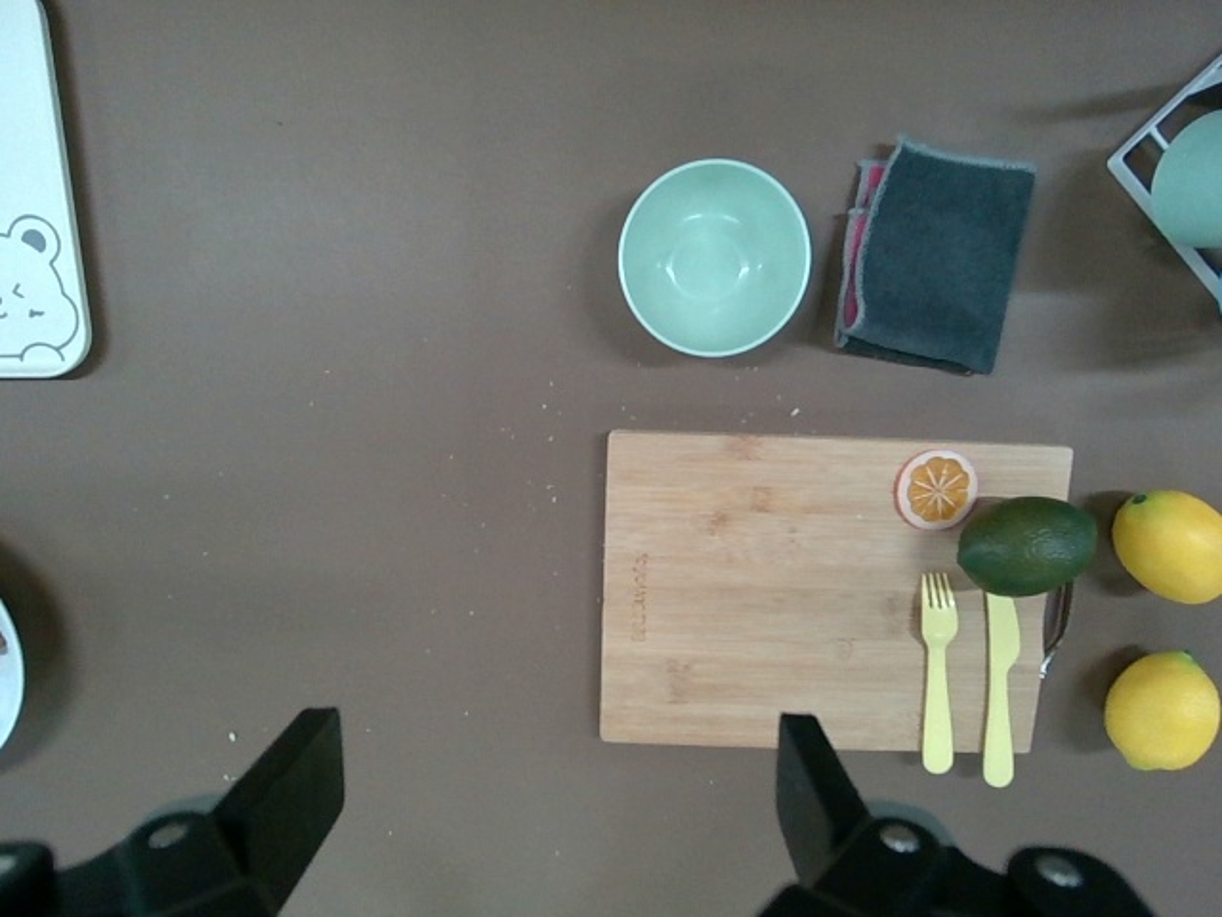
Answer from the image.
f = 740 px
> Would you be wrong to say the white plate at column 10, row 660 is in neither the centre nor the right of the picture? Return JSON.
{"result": "no"}
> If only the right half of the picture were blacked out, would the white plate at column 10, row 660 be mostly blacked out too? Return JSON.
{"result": "no"}
